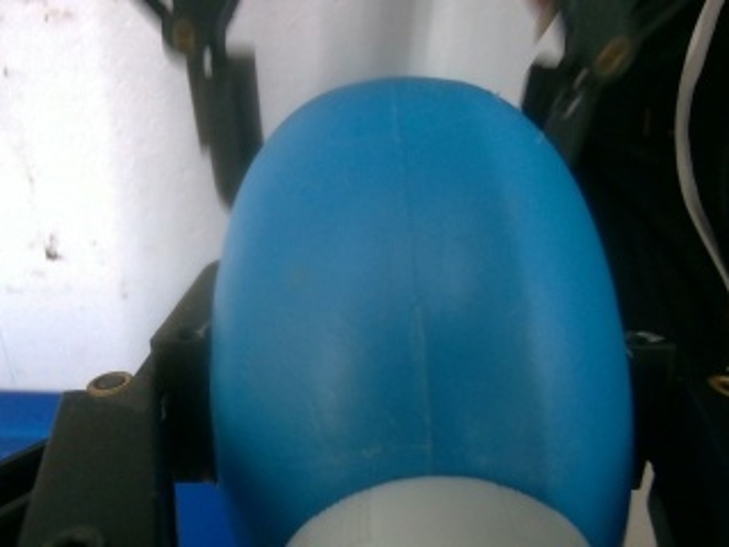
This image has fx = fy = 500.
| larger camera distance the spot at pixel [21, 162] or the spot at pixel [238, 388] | spot at pixel [21, 162] |
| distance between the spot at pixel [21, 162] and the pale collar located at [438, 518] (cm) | 27.0 |
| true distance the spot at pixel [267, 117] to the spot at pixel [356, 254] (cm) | 18.7 |
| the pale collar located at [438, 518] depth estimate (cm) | 5.6 |
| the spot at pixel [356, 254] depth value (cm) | 7.0 |
